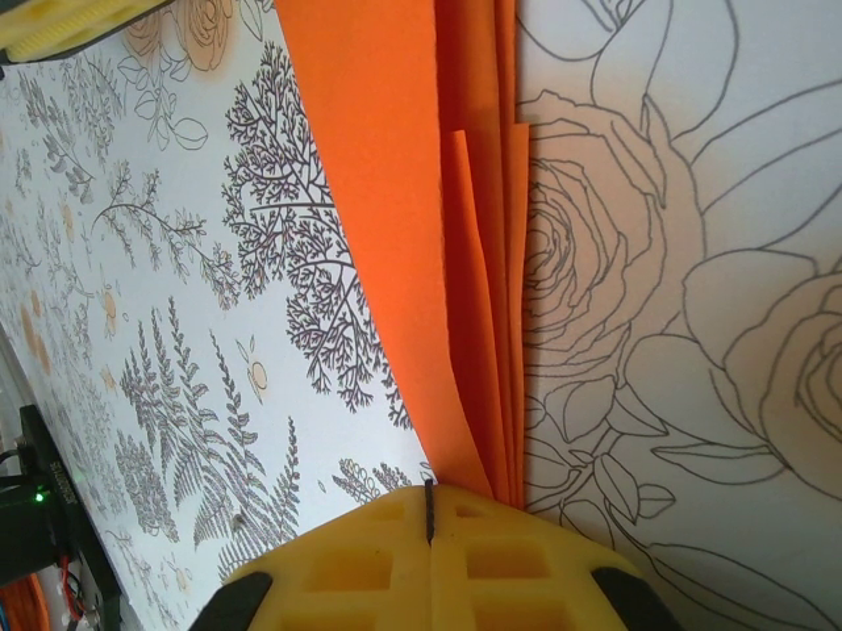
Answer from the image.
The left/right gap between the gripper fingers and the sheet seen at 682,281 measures 3 cm to the right.
